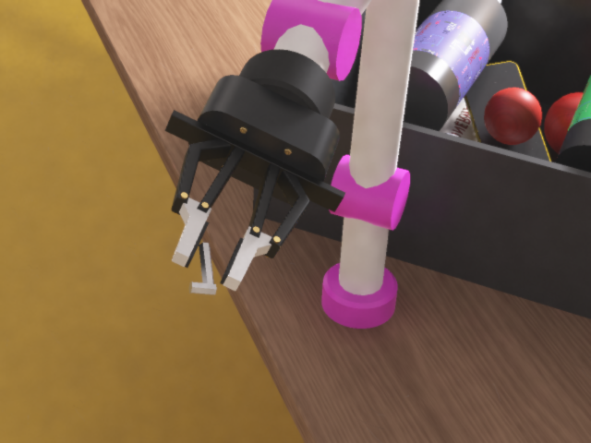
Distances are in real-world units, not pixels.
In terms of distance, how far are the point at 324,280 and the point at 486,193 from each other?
187 mm

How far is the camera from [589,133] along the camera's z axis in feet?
3.77

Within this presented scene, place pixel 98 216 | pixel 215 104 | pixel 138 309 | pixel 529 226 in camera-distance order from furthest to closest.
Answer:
pixel 98 216 → pixel 138 309 → pixel 529 226 → pixel 215 104

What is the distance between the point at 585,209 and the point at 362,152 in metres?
0.24

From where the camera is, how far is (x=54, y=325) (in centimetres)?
216.1

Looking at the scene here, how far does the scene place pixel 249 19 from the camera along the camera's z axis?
1.70 metres

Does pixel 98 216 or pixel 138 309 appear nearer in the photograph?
pixel 138 309

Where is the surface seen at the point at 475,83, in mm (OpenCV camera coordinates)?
(214, -164, 1389)

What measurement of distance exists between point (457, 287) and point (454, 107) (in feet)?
0.63

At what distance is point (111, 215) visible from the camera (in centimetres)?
242.9

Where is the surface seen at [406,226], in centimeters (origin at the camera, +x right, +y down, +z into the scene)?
(11.9, 0.5, 124.9)

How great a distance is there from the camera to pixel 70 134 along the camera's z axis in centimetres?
266.0

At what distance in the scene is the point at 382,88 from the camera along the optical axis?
1.04 meters

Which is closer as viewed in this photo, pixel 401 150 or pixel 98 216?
pixel 401 150

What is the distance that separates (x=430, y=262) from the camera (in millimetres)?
1263

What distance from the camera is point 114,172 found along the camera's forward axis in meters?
2.55

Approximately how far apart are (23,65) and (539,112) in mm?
1857

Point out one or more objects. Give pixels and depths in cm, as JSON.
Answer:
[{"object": "bottle", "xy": [451, 57], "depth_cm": 124.4}]
